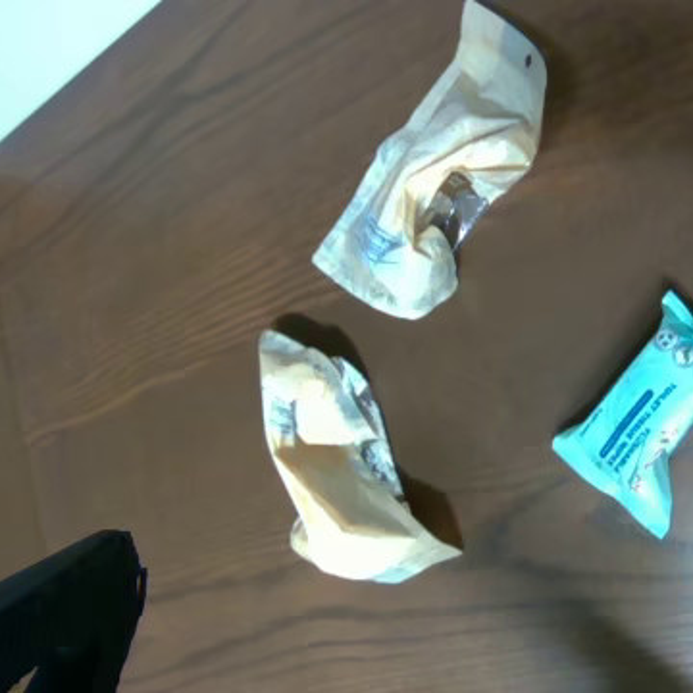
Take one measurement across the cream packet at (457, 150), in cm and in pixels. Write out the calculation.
Physical span ≈ 20.4 cm
Edge pixels: (367, 301), (525, 39)
Span in pixels = √((525 - 367)² + (301 - 39)²) = 306 px
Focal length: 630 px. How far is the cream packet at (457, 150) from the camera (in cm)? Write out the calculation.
Depth = focal length · physical span / span in pixels = 630 · 20.4 / 306 = 42.0 cm
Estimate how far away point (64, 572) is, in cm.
8.1
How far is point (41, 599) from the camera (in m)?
0.076
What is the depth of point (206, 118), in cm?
57.1
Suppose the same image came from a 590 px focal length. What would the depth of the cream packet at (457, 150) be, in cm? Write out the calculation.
Depth = focal length · physical span / span in pixels = 590 · 20.4 / 306 = 39.3 cm
